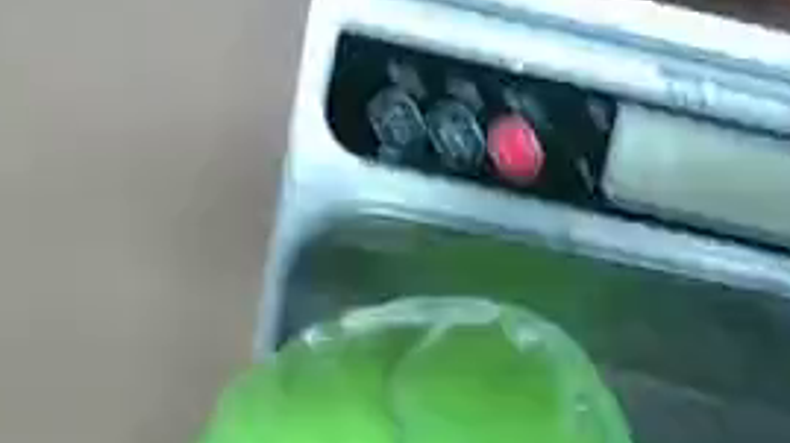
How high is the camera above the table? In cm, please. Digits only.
29.1
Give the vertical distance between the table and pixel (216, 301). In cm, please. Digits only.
0.0
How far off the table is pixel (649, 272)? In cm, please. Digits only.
2.1
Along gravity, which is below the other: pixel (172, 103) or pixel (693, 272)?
pixel (172, 103)
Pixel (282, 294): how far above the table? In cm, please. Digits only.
2.4
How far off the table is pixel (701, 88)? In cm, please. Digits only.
1.8
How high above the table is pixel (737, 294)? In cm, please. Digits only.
2.2
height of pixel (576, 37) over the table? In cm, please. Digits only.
1.6
